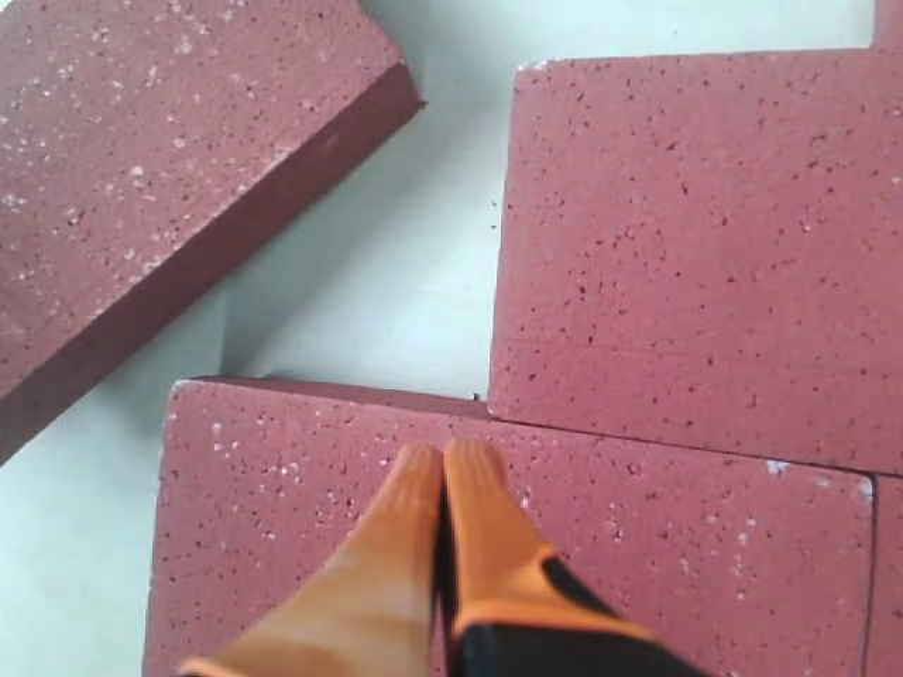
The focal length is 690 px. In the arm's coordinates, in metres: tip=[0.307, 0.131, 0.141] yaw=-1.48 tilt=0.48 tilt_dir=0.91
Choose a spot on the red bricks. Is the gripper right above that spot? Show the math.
Red bricks: pixel (706, 240)
Spot straight below the gripper: (561, 402)
Error right in the picture ~ 0.041 m
Error up in the picture ~ 0.051 m
Picture right, in the arm's axes = (cos(yaw), sin(yaw)) = (cos(-1.48), sin(-1.48)) = (0.091, -0.996)
Picture up, in the arm's axes = (-sin(yaw), cos(yaw)) = (0.996, 0.091)
Move = error right * picture right + error up * picture up = 0.041 * (0.091, -0.996) + 0.051 * (0.996, 0.091) = (0.055, -0.036) m
New position = tip + move = (0.307, 0.131) + (0.055, -0.036) = (0.362, 0.095) m
Length of the move = sqrt(0.055**2 + (-0.036)**2) = 0.066 m
Lined up (within 0.02 m)? 0.066 >= 0.02, so no
